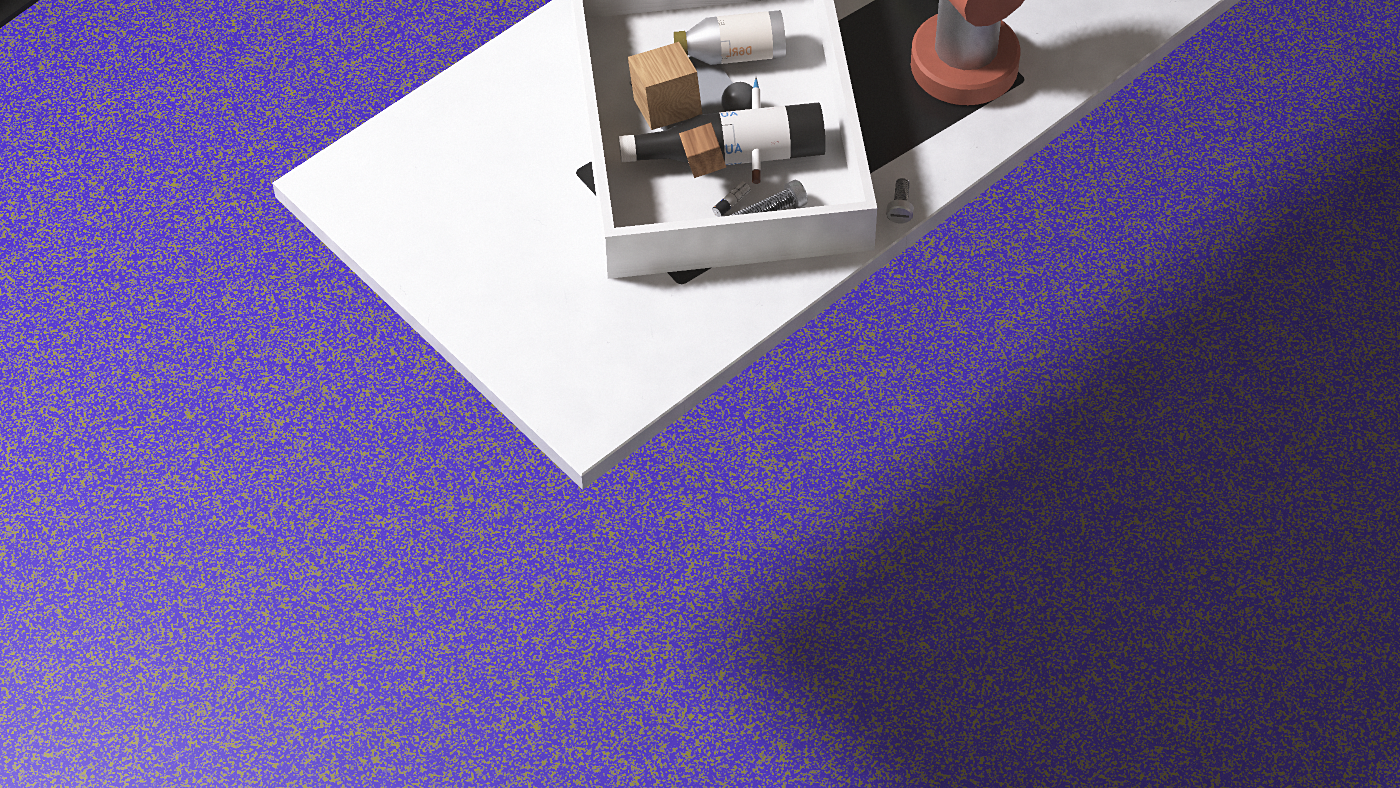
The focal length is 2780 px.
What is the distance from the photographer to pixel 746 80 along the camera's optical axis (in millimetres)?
3254

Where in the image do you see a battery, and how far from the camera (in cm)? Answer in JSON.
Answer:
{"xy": [731, 199], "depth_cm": 313.4}

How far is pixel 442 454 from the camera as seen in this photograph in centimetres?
398.0

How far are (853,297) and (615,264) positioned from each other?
110.9 centimetres

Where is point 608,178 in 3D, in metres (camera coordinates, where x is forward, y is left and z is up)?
(3.171, 0.104, 0.245)

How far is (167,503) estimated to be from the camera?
3937 mm

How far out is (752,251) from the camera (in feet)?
10.120

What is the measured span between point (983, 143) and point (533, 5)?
4.756ft

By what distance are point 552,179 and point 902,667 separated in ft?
3.169

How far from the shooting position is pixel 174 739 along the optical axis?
12.208 feet

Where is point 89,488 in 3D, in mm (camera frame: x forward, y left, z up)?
(3953, 867, -134)

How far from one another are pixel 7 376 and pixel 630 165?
1.307 metres

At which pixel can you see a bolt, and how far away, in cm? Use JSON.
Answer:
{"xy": [900, 203], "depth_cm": 311.0}

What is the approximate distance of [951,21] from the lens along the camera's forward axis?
316.2 centimetres

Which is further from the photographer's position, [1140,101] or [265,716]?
[1140,101]

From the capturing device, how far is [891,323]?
4.106 metres

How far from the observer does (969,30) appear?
10.371ft

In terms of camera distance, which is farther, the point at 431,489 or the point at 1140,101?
the point at 1140,101

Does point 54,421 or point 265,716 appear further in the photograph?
point 54,421
